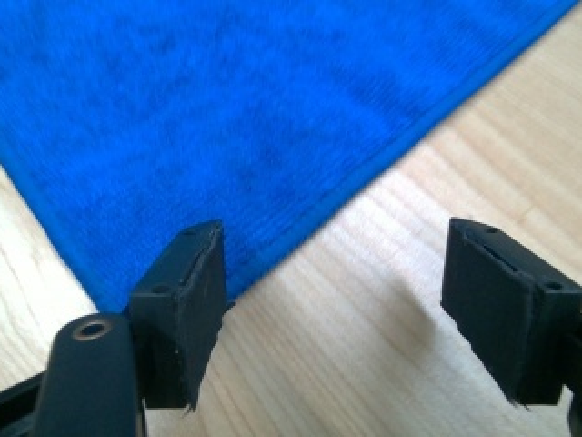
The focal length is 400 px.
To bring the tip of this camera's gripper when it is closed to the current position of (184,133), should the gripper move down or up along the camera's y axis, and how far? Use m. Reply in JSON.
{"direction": "up", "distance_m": 0.035}

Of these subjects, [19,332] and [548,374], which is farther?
[19,332]

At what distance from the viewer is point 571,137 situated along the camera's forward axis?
0.465ft

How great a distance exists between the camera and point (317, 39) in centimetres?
15.1

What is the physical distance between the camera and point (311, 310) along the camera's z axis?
112mm

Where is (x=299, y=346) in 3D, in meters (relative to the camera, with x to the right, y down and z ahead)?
(0.002, 0.035, 0.108)

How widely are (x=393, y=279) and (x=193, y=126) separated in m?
0.08

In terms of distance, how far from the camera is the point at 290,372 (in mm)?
105

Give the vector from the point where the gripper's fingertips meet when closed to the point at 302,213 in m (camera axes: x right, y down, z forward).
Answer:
(-0.008, -0.008, 0.011)

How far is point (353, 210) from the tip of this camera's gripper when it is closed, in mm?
18

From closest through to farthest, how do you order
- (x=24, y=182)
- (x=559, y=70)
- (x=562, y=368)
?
(x=562, y=368) → (x=24, y=182) → (x=559, y=70)

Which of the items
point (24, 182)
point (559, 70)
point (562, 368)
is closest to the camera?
point (562, 368)

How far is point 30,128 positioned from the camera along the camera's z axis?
133 millimetres

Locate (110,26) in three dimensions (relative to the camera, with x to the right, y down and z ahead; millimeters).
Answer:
(-68, -72, 149)

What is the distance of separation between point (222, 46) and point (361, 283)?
10.1 cm

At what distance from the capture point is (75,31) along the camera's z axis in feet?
0.48

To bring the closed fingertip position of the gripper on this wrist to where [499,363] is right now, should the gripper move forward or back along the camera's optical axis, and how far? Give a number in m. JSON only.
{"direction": "back", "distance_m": 0.041}

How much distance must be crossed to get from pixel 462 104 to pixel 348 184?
59mm

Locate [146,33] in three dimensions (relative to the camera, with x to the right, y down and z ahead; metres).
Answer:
(-0.054, -0.069, 0.149)

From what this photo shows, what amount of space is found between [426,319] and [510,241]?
0.138 feet

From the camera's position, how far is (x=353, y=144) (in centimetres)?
13.4

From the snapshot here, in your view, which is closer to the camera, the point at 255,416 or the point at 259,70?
the point at 255,416

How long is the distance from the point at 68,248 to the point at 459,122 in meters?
0.14

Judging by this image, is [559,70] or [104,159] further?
[559,70]

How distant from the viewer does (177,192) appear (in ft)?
0.41

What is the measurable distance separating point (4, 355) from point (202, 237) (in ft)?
0.22

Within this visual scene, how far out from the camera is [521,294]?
0.211 ft
